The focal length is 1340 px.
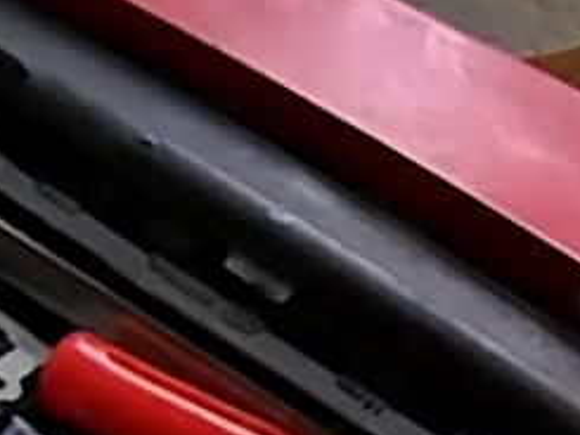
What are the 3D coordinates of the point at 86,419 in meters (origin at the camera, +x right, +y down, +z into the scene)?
(-0.050, 0.049, 0.322)

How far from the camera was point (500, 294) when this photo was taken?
34.1 centimetres

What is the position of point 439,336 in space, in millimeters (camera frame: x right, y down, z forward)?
(37, 30, 337)

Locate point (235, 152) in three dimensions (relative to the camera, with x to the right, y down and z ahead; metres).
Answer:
(-0.015, -0.017, 0.357)

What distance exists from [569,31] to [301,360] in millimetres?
935

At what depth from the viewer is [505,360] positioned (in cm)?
32.9

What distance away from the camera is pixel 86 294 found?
13.69 inches

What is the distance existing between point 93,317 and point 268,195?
56mm

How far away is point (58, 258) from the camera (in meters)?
0.35

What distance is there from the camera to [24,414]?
32.3 cm

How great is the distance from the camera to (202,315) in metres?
0.34

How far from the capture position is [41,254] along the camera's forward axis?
0.35 meters

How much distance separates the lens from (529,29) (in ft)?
3.96

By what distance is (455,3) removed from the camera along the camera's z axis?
4.048ft

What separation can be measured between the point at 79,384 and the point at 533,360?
11.1 centimetres

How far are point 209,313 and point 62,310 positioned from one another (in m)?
0.04

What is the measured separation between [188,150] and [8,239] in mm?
54
